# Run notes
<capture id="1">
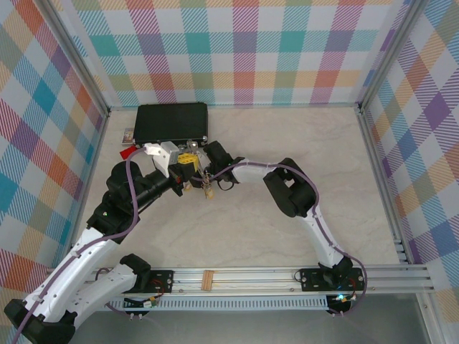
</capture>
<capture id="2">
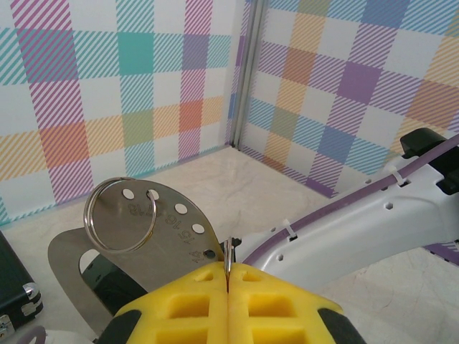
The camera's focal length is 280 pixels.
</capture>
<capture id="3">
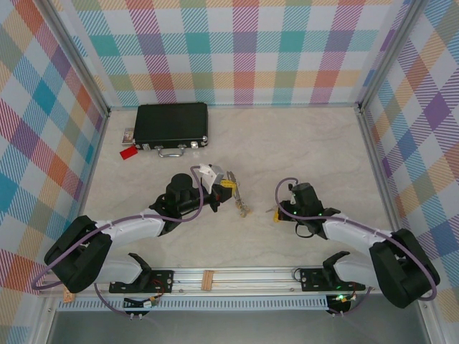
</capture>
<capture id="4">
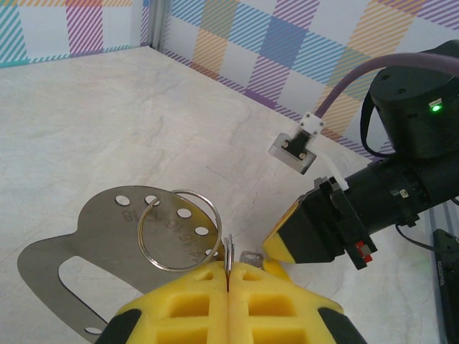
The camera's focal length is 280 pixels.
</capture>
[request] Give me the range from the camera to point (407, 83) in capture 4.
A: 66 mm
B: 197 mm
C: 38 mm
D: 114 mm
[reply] B
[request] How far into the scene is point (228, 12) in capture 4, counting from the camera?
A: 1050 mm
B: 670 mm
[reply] B
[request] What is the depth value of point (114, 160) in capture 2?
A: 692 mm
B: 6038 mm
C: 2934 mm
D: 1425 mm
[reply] A
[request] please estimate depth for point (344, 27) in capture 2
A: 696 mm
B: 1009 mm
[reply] A
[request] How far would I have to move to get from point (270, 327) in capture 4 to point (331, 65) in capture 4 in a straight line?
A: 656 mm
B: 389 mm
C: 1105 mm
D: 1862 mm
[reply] A
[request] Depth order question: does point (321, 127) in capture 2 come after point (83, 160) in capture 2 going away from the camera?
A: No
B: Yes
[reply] B
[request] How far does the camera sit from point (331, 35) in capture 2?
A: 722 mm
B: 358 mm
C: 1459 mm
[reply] A
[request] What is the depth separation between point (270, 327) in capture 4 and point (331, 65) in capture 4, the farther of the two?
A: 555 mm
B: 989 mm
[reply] A
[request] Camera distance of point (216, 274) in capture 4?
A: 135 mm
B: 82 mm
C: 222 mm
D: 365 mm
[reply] B
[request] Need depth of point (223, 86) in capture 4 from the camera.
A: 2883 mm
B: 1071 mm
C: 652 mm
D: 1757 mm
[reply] C
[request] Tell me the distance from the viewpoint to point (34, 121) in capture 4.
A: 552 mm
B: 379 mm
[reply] B
